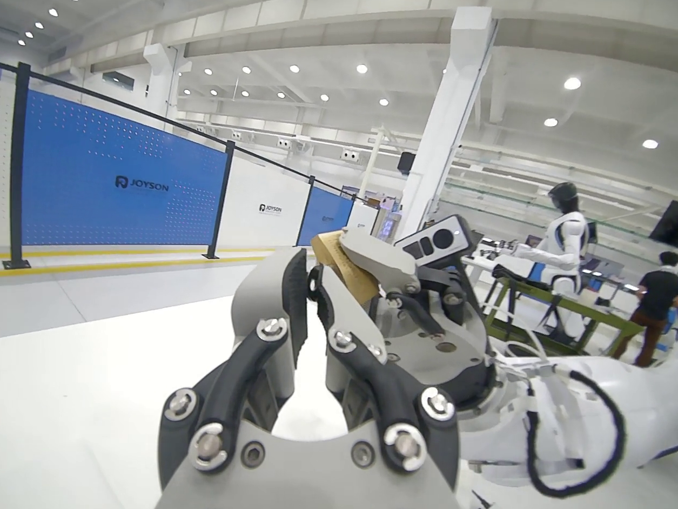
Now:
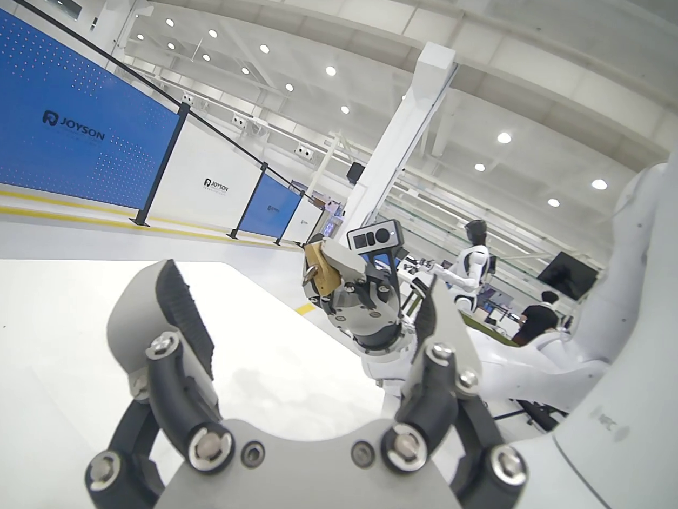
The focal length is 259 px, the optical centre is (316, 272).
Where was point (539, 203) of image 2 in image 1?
[633, 148]
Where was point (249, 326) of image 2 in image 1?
[308, 356]
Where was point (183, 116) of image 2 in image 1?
[231, 153]
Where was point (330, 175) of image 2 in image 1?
[381, 171]
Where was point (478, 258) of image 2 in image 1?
[573, 228]
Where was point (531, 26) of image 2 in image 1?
out of view
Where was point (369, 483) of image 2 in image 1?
on the gripper
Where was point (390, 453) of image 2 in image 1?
on the gripper
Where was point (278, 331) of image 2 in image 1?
hidden
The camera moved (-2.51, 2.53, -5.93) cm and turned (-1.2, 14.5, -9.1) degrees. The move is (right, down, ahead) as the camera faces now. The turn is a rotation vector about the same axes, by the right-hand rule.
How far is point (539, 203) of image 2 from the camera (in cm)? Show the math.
In image 1: (633, 148)
Lens distortion: too large to triangulate
Depth ≈ 623.7 cm
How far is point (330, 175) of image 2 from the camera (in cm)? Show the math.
In image 1: (381, 171)
Lens distortion: small
Corrected for the turn = (381, 171) rotated by (1.2, -14.5, 9.1) degrees = (330, 175)
Disparity in x = 330 - 330 = 0 px, too small to triangulate
Depth ≈ 725.5 cm
